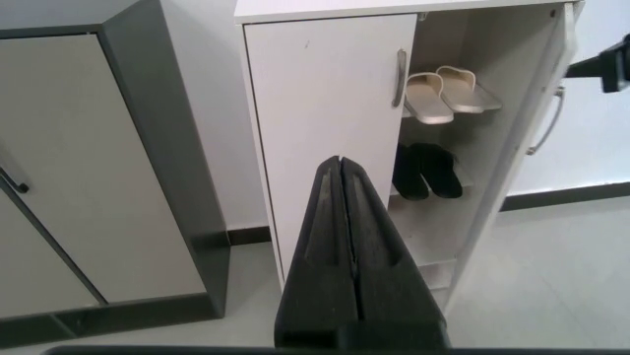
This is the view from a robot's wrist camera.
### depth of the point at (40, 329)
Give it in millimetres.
760mm.

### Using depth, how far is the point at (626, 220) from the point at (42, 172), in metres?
1.527m.

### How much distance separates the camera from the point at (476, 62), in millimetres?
657mm.

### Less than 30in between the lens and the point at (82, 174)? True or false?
True.

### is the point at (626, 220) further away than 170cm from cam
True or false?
False.

